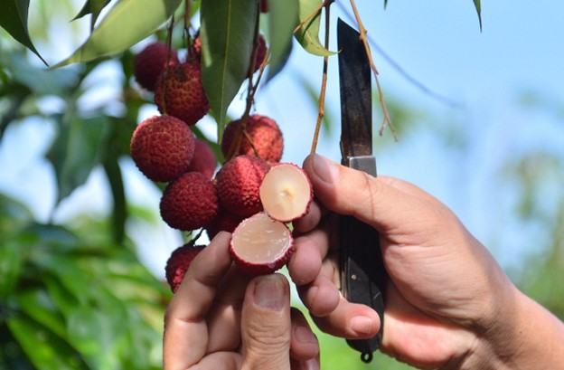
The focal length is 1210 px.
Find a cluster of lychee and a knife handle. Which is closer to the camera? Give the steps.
Cluster of lychee: at (200, 179), depth ≈ 59.6 cm
Knife handle: at (362, 266), depth ≈ 65.8 cm
Compare the depths: 59.6 < 65.8
Closer: cluster of lychee
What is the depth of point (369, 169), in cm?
64.4
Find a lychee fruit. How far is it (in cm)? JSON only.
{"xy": [162, 147], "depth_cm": 58.7}
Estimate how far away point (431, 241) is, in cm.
66.2
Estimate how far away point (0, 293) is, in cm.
84.6
